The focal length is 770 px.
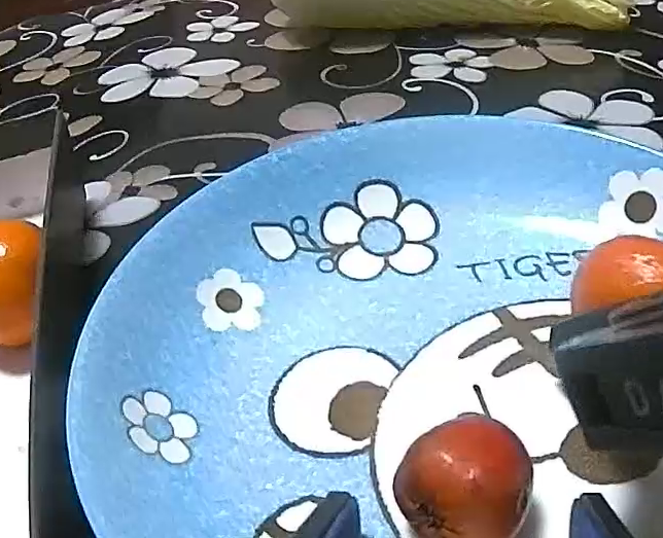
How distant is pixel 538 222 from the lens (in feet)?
0.833

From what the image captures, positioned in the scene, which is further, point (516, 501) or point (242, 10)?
point (242, 10)

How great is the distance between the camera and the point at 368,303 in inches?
9.36

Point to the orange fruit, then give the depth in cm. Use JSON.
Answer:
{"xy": [626, 273], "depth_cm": 18.1}

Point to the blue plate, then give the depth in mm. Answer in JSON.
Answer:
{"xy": [139, 345], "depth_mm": 206}

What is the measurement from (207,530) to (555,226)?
5.98 inches

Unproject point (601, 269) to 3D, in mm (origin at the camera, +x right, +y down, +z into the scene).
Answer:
(69, -1, 188)

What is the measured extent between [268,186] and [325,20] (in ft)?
0.665

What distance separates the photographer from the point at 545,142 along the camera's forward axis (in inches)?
10.06

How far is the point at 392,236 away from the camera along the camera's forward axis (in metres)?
0.258

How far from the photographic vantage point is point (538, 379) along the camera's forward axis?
0.206 m

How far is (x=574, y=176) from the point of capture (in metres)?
0.252

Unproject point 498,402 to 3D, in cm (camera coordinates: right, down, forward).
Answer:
(4.5, 3.6, 20.1)

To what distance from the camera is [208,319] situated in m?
0.228

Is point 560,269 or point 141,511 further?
point 560,269

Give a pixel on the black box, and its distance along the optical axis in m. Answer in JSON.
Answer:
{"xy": [48, 262], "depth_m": 0.212}

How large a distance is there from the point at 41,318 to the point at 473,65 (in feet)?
0.890

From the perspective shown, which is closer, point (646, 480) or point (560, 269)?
point (646, 480)

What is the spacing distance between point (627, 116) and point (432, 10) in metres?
0.133

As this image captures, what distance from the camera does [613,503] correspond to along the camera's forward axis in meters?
0.171
